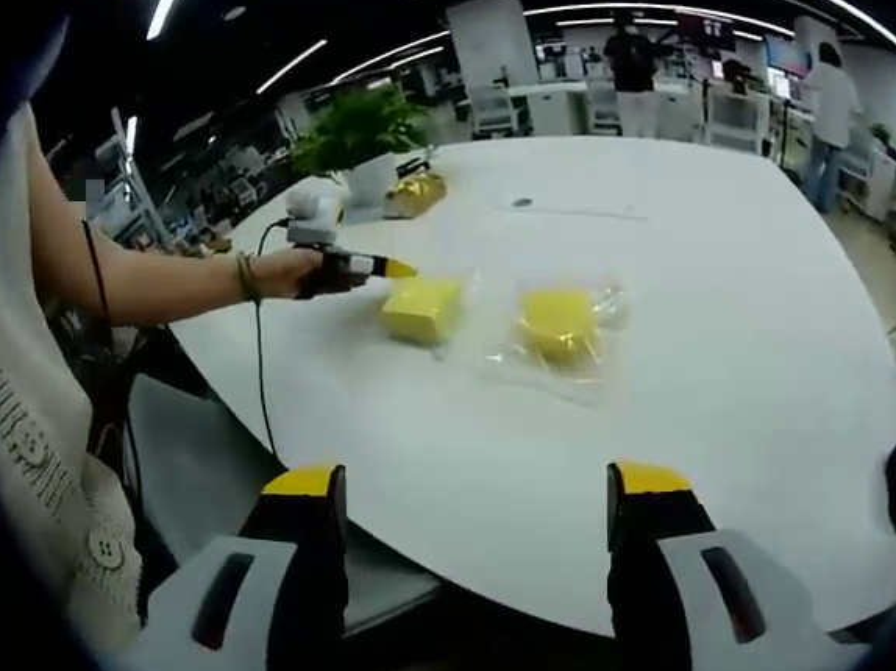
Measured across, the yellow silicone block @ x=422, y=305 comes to 0.094 m.
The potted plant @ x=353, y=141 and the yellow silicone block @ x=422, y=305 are 0.568 m apart.
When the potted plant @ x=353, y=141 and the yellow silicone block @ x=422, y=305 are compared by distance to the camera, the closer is the yellow silicone block.
